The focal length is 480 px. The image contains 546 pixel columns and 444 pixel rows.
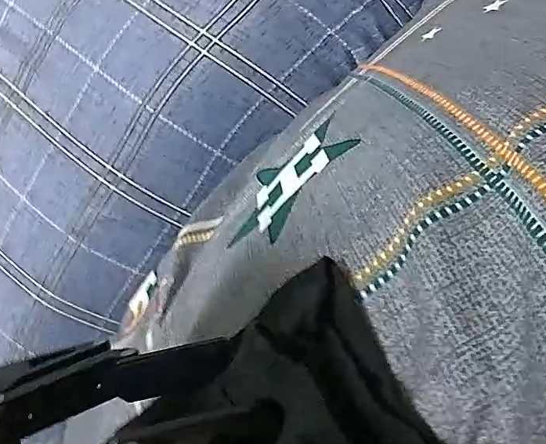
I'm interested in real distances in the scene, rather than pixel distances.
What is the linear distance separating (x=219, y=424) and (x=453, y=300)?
0.270ft

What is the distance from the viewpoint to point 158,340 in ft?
1.018

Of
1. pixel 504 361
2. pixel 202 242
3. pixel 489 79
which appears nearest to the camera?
pixel 504 361

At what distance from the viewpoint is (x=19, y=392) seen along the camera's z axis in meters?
0.164

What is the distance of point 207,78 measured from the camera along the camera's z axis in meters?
0.442

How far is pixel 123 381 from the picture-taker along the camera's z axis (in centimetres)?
18.4

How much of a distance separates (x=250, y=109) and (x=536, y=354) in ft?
1.258

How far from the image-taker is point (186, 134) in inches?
18.00

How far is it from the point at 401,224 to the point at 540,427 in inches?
3.87

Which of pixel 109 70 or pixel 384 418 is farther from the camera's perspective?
pixel 109 70

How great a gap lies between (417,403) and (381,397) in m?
0.011

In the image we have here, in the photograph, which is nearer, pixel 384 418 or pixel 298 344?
pixel 384 418

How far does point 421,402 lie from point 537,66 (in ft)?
0.498

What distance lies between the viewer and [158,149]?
1.514 ft

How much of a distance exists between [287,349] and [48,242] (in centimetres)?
40.9

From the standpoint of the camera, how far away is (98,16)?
443 mm

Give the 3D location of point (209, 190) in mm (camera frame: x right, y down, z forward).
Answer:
(-63, -33, 477)

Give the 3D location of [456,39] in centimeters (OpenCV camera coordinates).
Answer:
(10.0, -11.1, 25.4)

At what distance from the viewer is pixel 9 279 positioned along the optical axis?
0.504 meters

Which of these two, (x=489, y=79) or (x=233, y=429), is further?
(x=489, y=79)

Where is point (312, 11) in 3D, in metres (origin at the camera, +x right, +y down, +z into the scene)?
(0.030, -0.202, 0.427)

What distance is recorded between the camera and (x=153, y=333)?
0.326 m

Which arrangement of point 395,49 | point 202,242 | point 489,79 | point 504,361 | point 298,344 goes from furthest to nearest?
1. point 202,242
2. point 395,49
3. point 489,79
4. point 298,344
5. point 504,361
